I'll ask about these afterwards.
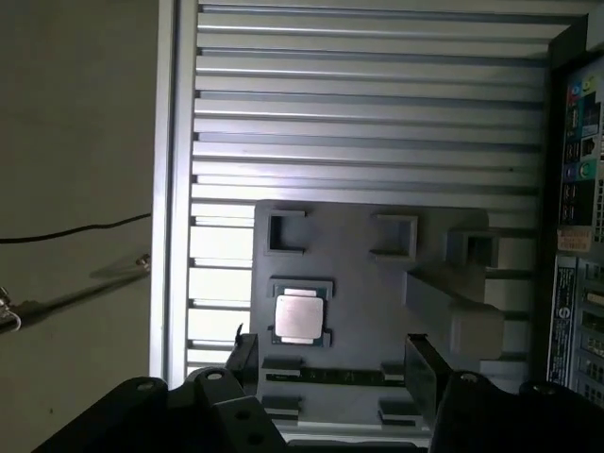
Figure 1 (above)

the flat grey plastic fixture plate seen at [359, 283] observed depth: 34.7 cm
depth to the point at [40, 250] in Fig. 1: 119.6 cm
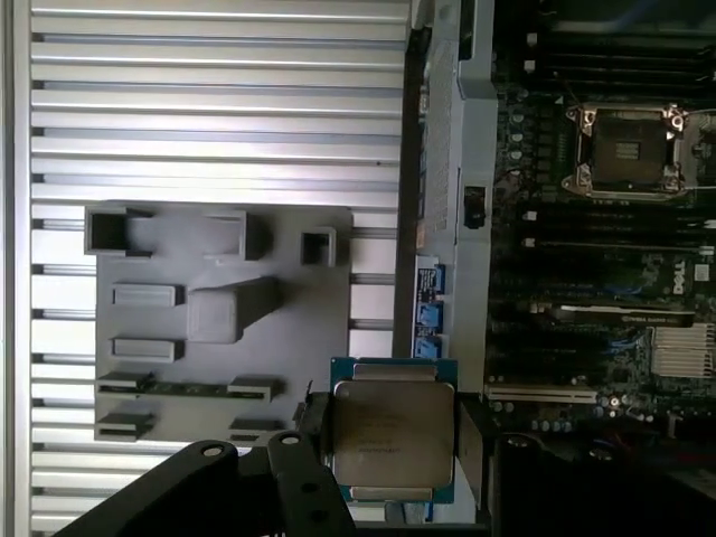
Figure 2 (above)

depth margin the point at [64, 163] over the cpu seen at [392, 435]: 22.7 cm
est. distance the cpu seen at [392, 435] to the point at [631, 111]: 34.0 cm
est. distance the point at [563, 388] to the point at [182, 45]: 42.6 cm
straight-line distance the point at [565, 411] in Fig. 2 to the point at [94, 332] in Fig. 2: 40.7 cm
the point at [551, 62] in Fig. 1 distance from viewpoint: 32.5 cm
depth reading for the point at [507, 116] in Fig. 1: 34.5 cm
